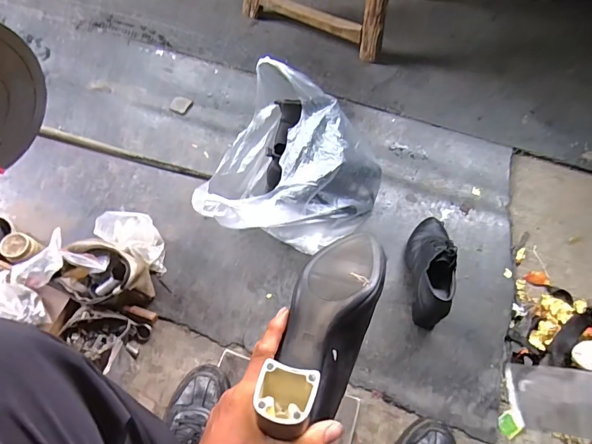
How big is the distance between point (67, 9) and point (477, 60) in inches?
39.00

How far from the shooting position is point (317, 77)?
0.98m

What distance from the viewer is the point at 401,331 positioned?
755 millimetres

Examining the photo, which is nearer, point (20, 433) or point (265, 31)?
point (20, 433)

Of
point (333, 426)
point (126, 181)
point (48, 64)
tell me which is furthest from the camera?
point (48, 64)

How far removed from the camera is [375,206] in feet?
2.82

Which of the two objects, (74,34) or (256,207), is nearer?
(256,207)

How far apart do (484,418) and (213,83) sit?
855mm

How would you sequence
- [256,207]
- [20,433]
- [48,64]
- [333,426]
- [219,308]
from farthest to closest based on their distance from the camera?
[48,64] → [219,308] → [256,207] → [333,426] → [20,433]

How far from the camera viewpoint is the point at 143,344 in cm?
71.5

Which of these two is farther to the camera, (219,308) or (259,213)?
(219,308)

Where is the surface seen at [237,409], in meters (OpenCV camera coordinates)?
(-0.048, 0.156, 0.353)

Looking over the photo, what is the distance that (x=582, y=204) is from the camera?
0.87 meters

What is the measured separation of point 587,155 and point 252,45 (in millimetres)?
787

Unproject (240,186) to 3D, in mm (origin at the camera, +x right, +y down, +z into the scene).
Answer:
(-102, -66, 787)

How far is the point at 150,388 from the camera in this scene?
68.8 centimetres

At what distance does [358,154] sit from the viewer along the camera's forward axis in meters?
0.80

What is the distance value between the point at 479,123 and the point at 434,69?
0.17 meters

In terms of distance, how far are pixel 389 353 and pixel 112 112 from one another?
759mm

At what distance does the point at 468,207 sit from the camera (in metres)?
0.86

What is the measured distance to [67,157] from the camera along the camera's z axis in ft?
2.83

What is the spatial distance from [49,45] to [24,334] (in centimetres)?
90.9

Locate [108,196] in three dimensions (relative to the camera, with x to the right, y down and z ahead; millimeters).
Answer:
(-367, -50, 831)
